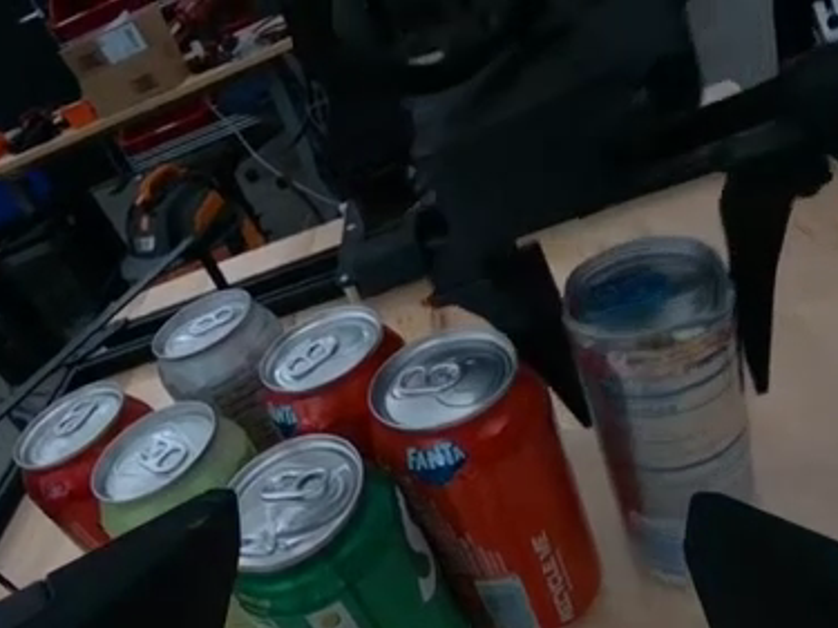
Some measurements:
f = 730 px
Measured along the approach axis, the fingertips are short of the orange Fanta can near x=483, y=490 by 118 mm.
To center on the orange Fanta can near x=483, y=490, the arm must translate right.
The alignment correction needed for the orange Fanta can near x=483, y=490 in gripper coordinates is 16 mm to the right and 54 mm down.
